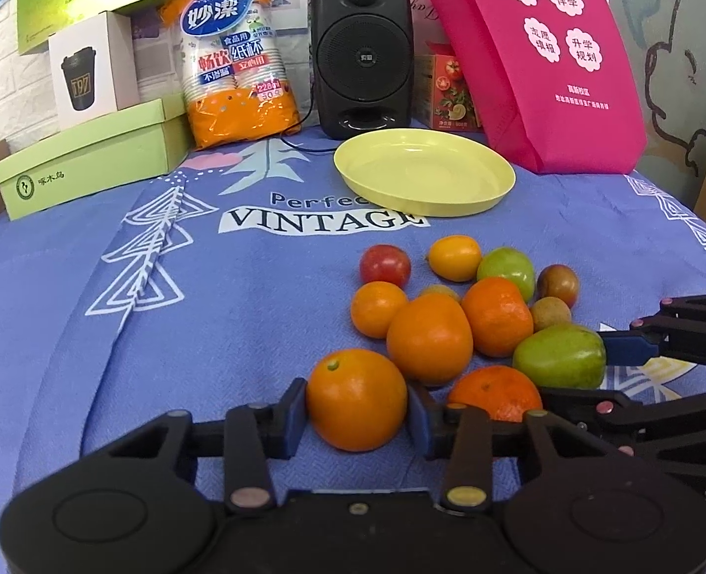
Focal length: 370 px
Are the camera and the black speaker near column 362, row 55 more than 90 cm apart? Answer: no
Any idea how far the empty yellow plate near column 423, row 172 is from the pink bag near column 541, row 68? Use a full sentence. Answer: The distance of the empty yellow plate near column 423, row 172 from the pink bag near column 541, row 68 is about 25.3 cm.
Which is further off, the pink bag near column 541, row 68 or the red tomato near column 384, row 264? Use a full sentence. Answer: In terms of distance to the camera, between the pink bag near column 541, row 68 and the red tomato near column 384, row 264 the larger belongs to the pink bag.
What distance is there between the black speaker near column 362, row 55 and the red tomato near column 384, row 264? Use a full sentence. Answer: A string stretched from the black speaker near column 362, row 55 to the red tomato near column 384, row 264 would measure 35.7 cm.
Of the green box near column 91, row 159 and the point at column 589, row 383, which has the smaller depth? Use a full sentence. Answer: Of the green box near column 91, row 159 and the point at column 589, row 383, the shallower in depth is the point at column 589, row 383.
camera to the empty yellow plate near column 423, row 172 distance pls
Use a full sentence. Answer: From the look of it, the empty yellow plate near column 423, row 172 is 42.3 cm from the camera.
